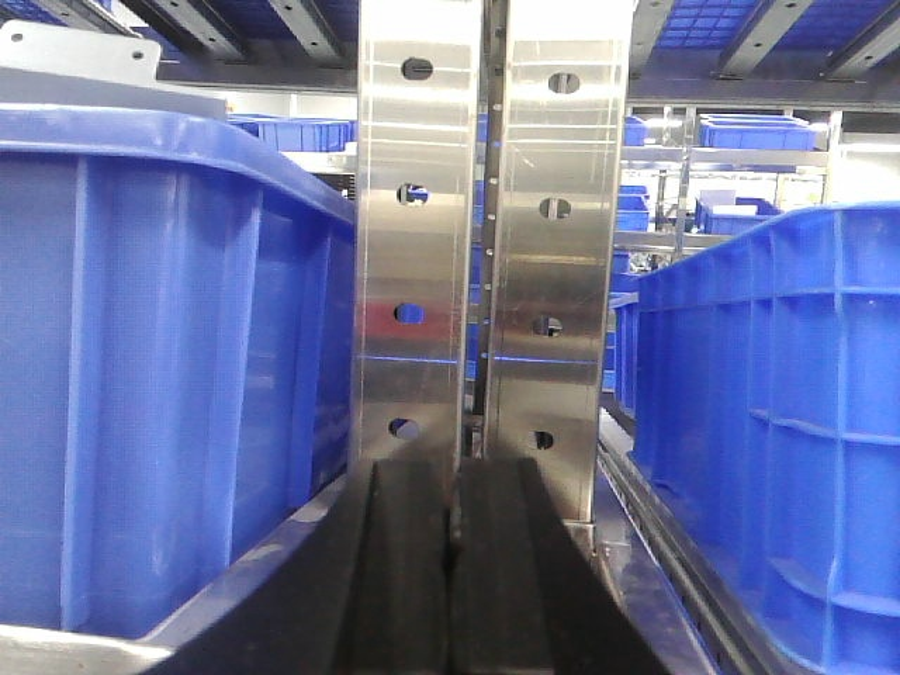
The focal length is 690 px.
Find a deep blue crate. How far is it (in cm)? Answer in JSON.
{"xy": [769, 364], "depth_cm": 29.5}
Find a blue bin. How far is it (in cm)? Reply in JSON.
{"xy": [176, 263], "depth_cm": 23.2}
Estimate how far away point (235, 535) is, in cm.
28.2
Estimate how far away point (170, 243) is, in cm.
22.9
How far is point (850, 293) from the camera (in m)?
0.232
